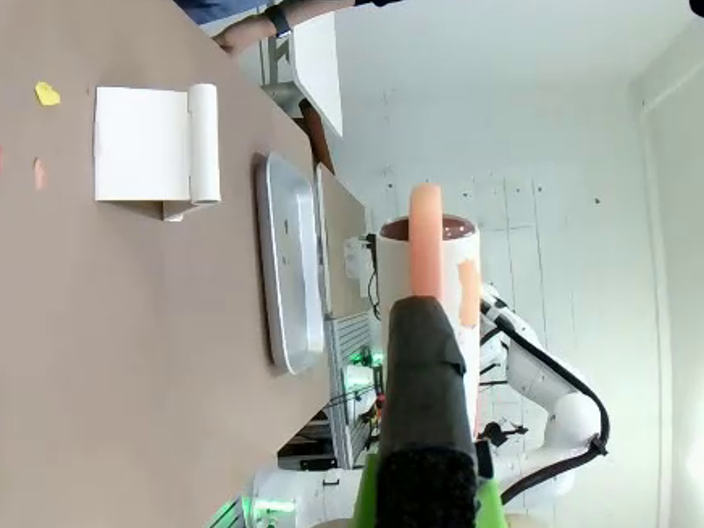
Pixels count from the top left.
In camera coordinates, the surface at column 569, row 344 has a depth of 377.4 cm.
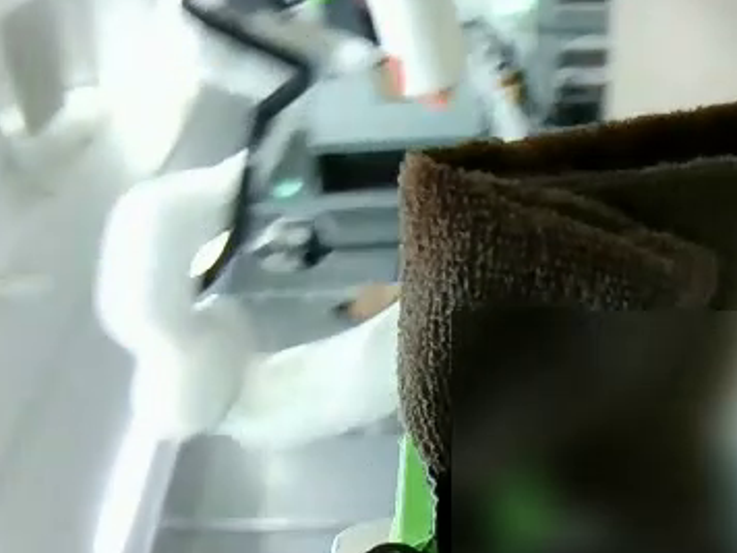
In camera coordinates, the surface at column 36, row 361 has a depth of 272.0 cm.
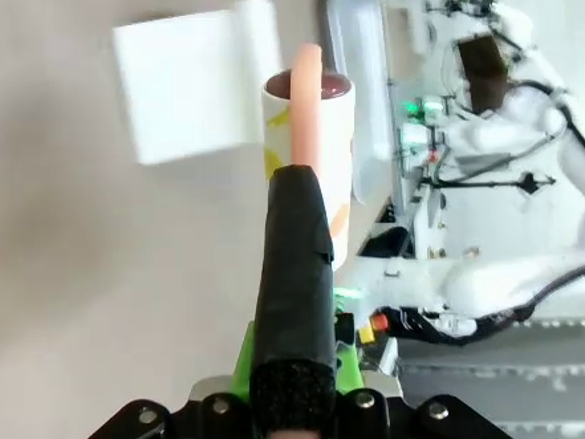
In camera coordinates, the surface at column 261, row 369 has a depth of 10.0 cm.
